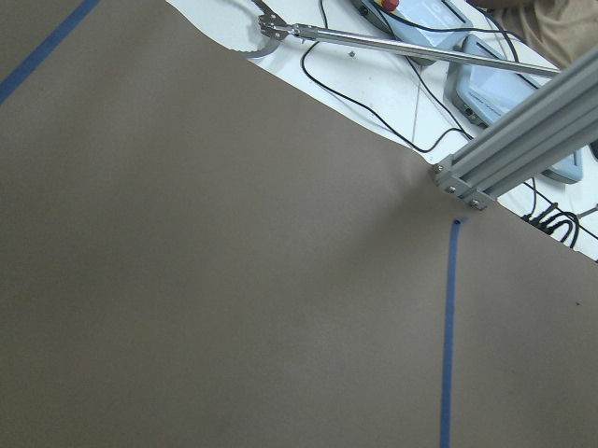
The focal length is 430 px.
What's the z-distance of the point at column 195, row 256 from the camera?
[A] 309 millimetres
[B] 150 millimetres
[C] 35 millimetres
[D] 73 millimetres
A
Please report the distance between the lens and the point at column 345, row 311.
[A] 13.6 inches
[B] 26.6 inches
A
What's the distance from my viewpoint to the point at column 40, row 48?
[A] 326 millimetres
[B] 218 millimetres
A
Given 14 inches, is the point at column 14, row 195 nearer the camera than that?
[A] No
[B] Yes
B
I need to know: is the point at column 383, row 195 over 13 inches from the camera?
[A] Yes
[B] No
A
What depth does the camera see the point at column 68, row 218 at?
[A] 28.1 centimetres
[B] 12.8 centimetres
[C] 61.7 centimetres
A
